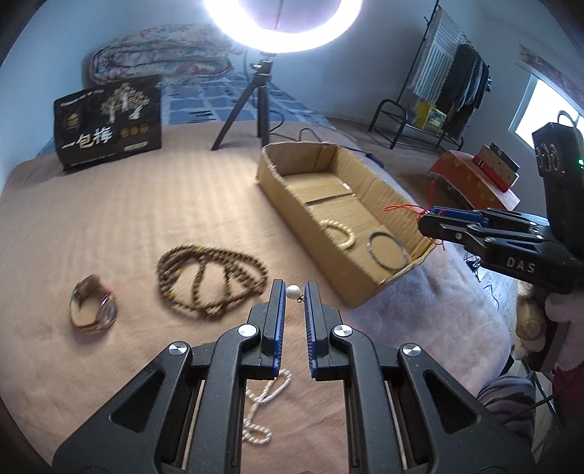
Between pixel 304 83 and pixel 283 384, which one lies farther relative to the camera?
pixel 304 83

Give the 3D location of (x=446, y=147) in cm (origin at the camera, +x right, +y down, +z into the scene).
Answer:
(218.1, -117.9, 249.3)

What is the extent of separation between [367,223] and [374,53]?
201.6 centimetres

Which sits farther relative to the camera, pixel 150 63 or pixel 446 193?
pixel 446 193

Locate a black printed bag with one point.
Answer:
(108,126)

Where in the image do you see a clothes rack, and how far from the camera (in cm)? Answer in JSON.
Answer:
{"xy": [449, 84], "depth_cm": 141.5}

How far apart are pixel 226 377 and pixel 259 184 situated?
33.7cm

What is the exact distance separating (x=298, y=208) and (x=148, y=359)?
0.230m

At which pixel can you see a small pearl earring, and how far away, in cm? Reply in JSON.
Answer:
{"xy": [293, 291], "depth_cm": 15.2}

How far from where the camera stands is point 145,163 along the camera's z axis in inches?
13.18

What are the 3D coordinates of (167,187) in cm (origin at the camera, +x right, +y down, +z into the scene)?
(-19.5, -6.6, 30.7)

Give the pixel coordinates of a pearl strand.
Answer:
[258, 401]

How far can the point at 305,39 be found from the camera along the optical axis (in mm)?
281

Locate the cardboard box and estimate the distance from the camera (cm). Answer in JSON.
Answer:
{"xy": [350, 277], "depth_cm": 22.2}

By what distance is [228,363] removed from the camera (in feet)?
0.186

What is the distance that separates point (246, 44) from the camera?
0.269 meters

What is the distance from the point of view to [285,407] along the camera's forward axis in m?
0.157

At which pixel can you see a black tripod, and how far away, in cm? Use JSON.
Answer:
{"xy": [261, 98], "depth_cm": 35.4}

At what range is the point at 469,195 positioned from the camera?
1240 millimetres

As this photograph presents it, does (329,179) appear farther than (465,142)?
No

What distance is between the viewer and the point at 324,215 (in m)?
0.341

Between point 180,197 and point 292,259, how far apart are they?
0.187m

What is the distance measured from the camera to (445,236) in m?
0.144
